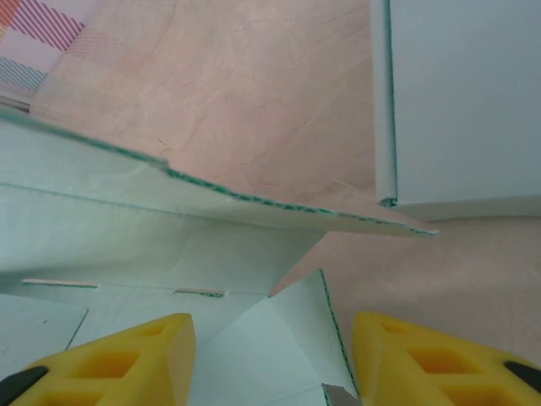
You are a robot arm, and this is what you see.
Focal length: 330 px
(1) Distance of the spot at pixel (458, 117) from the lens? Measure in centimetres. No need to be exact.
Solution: 10 cm.
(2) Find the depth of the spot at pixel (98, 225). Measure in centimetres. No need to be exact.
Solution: 8 cm.
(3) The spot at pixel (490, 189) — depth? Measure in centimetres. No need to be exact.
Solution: 10 cm.
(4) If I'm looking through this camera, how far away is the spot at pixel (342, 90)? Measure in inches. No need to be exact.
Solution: 7 in.
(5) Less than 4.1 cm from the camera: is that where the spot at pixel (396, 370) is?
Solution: No.
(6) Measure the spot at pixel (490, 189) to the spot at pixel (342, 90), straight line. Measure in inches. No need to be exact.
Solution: 4 in.
